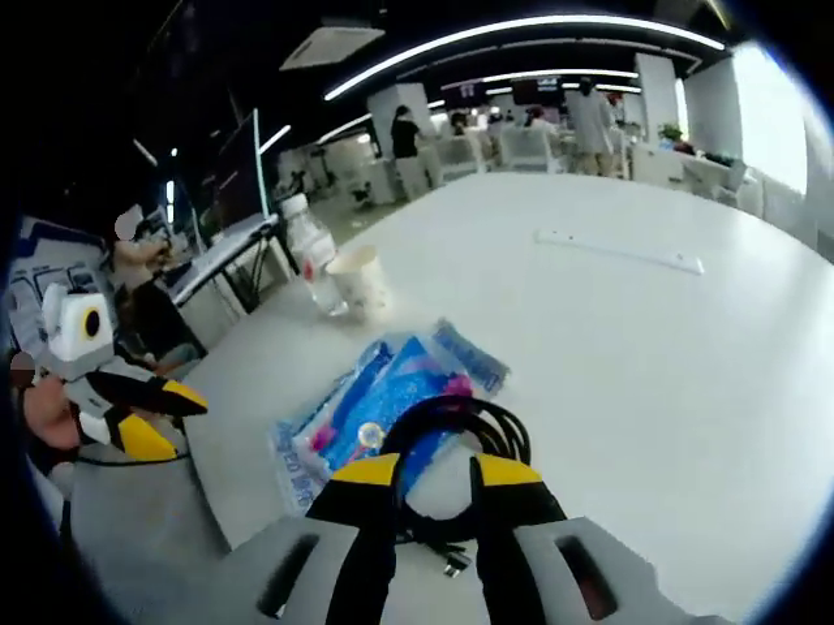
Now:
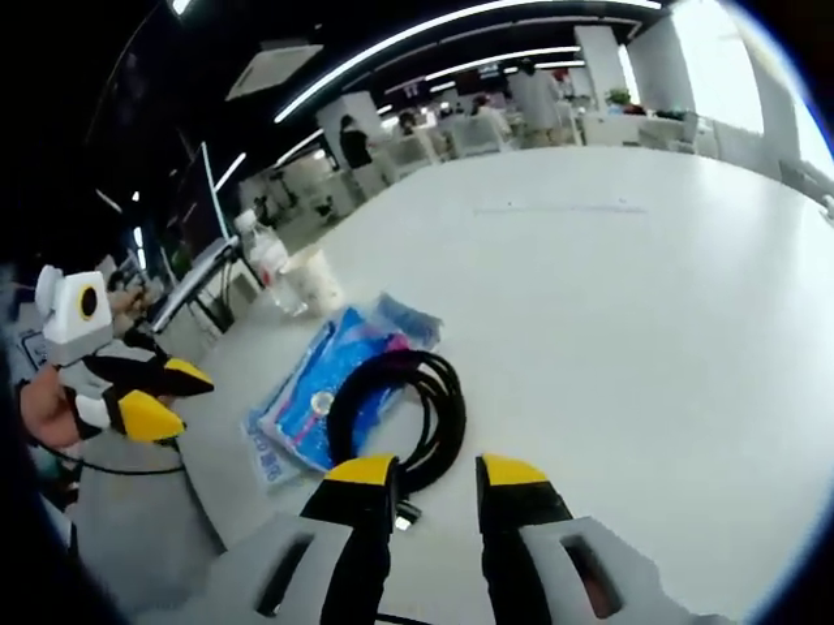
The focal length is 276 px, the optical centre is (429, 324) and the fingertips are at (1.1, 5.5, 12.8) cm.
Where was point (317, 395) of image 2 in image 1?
[365, 426]
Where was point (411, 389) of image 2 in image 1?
[470, 436]
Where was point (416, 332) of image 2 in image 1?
[480, 374]
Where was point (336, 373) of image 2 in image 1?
[389, 405]
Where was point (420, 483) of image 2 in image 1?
[470, 533]
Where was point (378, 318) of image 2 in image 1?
[439, 350]
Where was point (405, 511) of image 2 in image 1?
[458, 560]
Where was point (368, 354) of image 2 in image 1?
[426, 391]
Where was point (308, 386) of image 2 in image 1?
[355, 414]
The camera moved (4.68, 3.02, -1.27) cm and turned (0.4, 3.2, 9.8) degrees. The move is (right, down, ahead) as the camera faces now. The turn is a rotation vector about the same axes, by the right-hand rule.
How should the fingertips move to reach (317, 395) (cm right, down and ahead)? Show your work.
Match in image 1: (365, 426)
Lens distortion: too large to triangulate
Depth ≈ 20.7 cm
Right of the camera ≈ -9.2 cm
Down from the camera ≈ 5.8 cm
Offset = (right, down, depth) - fingertips = (-9.2, 5.8, 20.7) - (1.1, 5.5, 12.8) = (-10.3, 0.3, 7.9) cm
Is that point where the fingertips would close? no
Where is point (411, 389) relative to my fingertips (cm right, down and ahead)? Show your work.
Match in image 1: (470, 436)
Lens distortion: small
Corrected for the turn = (470, 436) rotated by (-0.4, -3.2, -9.8) degrees = (473, 430)
Shift in x = 473 - 411 = 62 px
Pixels from centre = 473 - 429 = 44 px
Depth = (focal length * move right - pixels from centre * move ahead) / shift = (276 * 4.68 - 44 * (-1.27)) / 62 = (1291.68 - (-55.88)) / 62 = 1347.56 / 62 = 21.7 cm
Right of the camera ≈ -1.5 cm
Down from the camera ≈ 5.3 cm
Offset = (right, down, depth) - fingertips = (-1.5, 5.3, 21.7) - (1.1, 5.5, 12.8) = (-2.6, -0.2, 8.9) cm
Is that point where the fingertips would close? no
